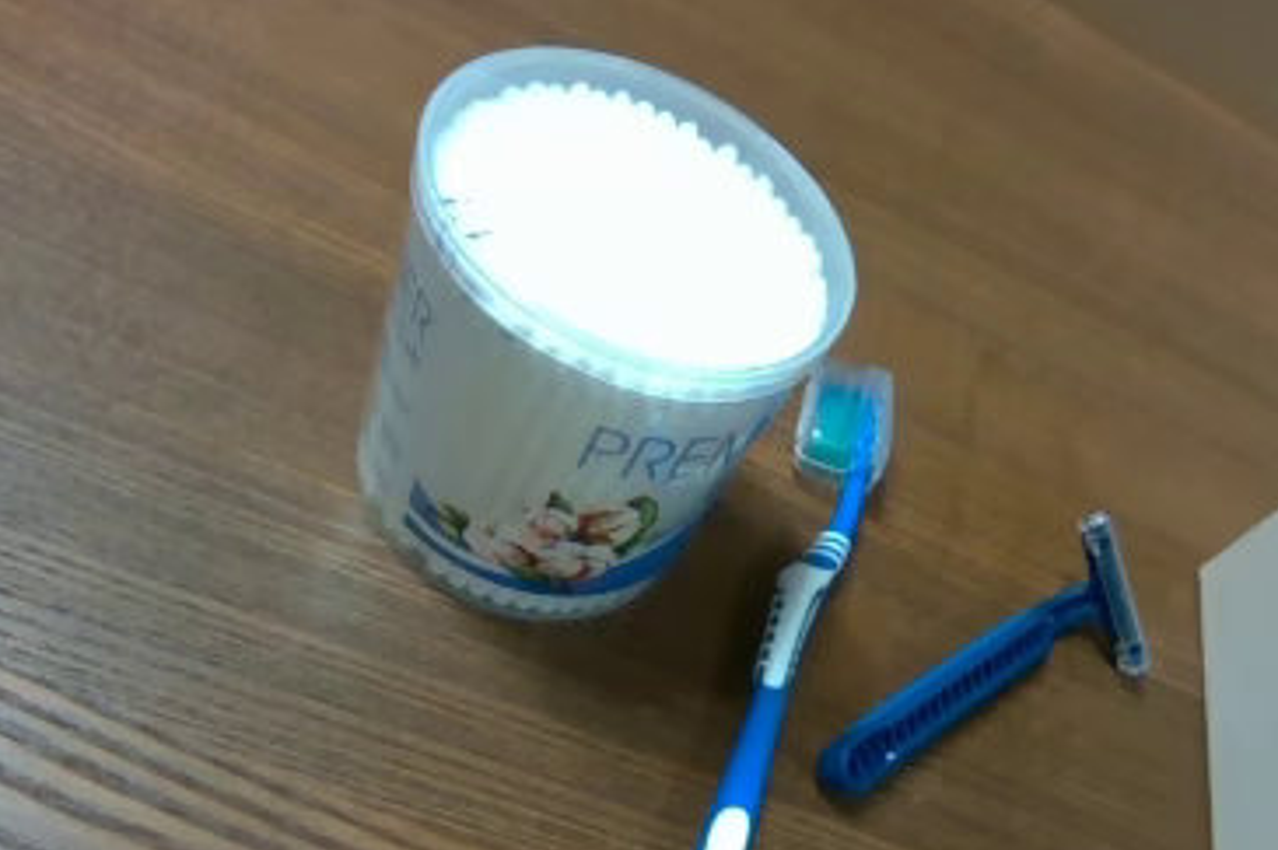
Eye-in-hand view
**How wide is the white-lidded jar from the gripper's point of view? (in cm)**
7.0 centimeters

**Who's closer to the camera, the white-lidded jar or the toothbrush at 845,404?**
The white-lidded jar

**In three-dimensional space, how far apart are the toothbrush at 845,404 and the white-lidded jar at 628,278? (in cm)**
12.4 centimeters

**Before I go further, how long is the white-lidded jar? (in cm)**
10.8 centimeters

